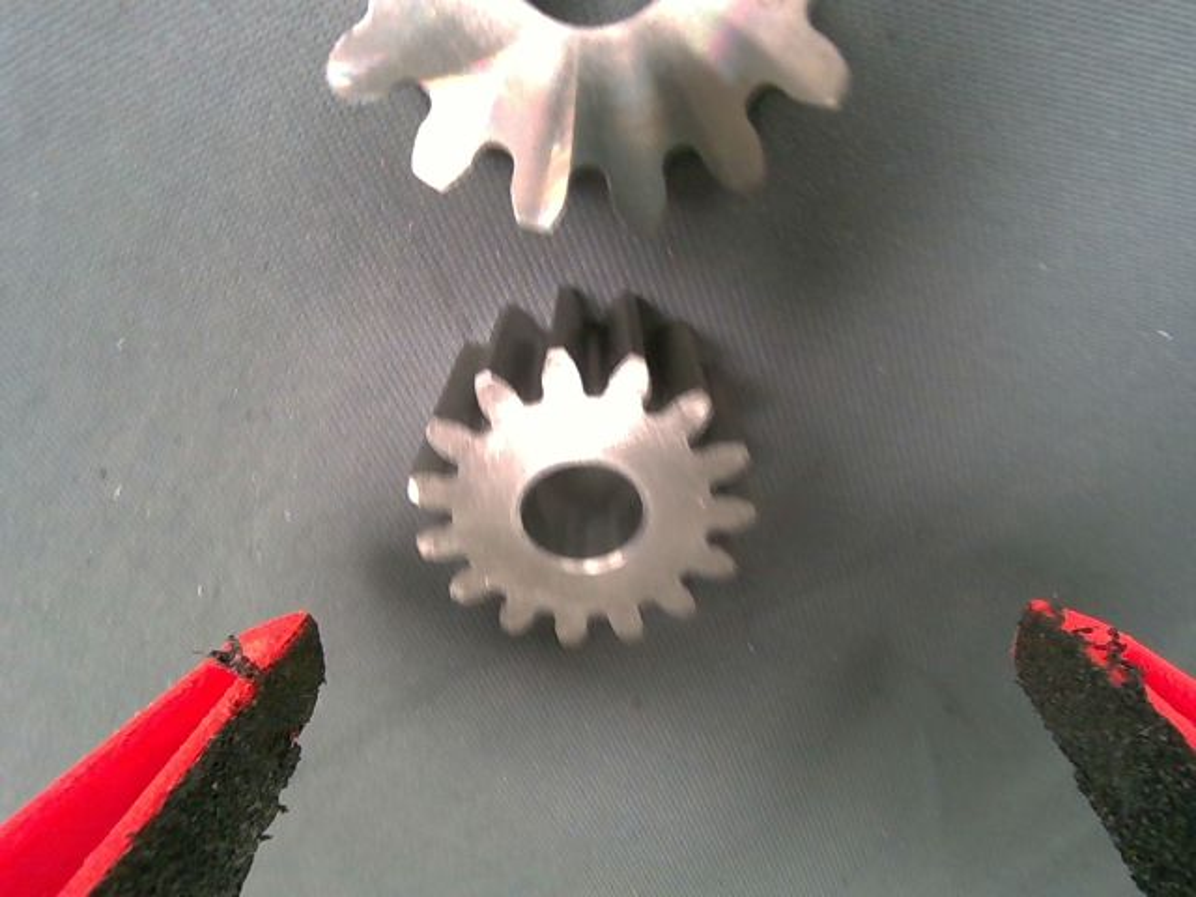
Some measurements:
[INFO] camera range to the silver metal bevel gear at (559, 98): 6.3 cm
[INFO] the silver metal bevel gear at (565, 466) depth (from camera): 9.9 cm
